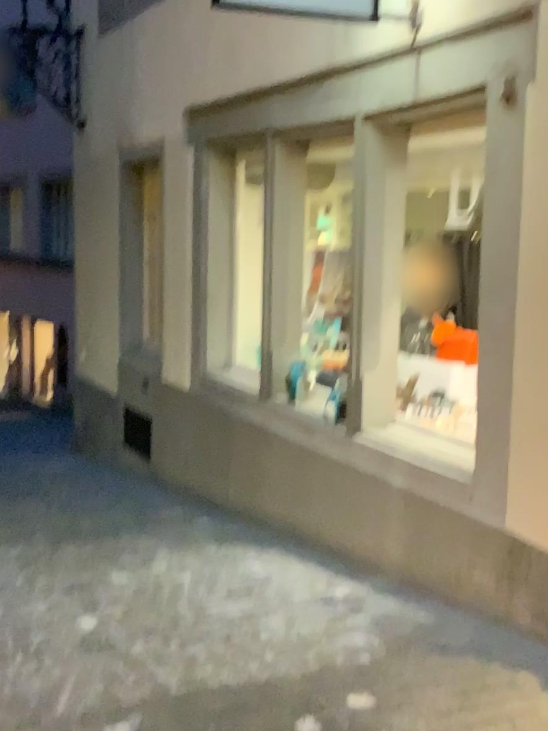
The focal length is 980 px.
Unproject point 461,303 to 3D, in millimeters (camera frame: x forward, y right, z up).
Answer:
(4633, 869, 286)

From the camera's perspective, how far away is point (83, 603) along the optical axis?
4355 millimetres

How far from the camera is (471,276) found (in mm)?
4528

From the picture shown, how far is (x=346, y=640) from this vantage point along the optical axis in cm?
385

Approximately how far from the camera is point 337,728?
10.0ft

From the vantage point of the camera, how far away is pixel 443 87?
4.39 m

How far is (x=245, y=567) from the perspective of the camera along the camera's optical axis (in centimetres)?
498

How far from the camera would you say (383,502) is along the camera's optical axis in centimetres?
506

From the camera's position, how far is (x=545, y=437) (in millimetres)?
3929

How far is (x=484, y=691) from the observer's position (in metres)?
3.32
